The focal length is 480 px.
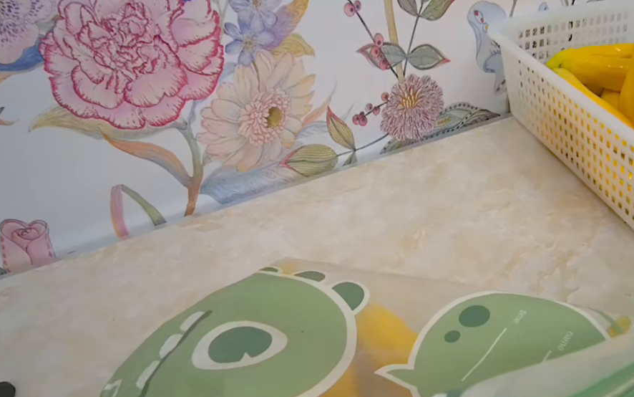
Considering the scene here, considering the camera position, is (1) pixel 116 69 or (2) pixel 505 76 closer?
(1) pixel 116 69

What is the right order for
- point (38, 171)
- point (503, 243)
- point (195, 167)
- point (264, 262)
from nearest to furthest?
1. point (503, 243)
2. point (264, 262)
3. point (38, 171)
4. point (195, 167)

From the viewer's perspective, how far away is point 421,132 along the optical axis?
2.110 ft

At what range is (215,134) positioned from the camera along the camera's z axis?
0.559 m

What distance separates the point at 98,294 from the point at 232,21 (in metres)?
0.273

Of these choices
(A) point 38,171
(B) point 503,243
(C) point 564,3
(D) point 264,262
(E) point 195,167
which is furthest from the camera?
(C) point 564,3

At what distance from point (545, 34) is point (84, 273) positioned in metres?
0.584

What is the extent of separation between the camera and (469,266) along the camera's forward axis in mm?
425

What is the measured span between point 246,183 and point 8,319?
25.8 cm

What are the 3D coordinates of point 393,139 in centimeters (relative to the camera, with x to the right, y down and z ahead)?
(10.3, -7.0, 63.5)

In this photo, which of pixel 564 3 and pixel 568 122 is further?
pixel 564 3

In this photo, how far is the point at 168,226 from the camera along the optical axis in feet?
1.790

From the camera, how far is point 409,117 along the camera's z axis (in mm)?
628

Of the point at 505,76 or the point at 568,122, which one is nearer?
the point at 568,122

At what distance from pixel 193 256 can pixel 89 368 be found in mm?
134

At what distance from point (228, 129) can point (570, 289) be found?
383 mm

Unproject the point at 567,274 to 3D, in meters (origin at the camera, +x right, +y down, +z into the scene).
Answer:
(0.224, 0.063, 0.398)

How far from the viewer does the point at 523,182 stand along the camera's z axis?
515mm

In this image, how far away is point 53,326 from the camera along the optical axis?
0.454 metres

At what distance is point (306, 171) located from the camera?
61.6 cm

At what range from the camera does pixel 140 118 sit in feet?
1.735

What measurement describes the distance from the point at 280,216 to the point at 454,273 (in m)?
0.200

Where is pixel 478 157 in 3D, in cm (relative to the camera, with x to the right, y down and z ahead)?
(19.5, -4.6, 56.6)
